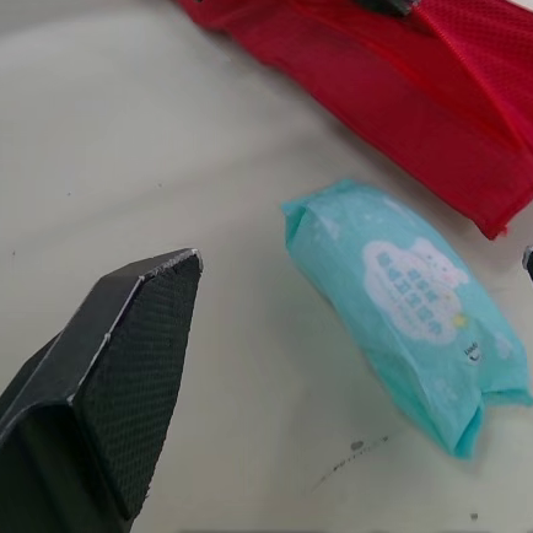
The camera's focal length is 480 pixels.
<question>How wide is the wipes from the gripper's point of view?
Options: 2.2 cm | 4.4 cm | 1.1 cm | 8.9 cm</question>
<answer>4.4 cm</answer>
<question>how big is the wipes lengthwise
Options: 19.8 cm | 4.3 cm | 9.2 cm</question>
<answer>9.2 cm</answer>
<question>I want to know how far the wipes is from the camera.
Options: 3.3 cm | 7.0 cm | 14.9 cm | 1.6 cm</question>
<answer>14.9 cm</answer>
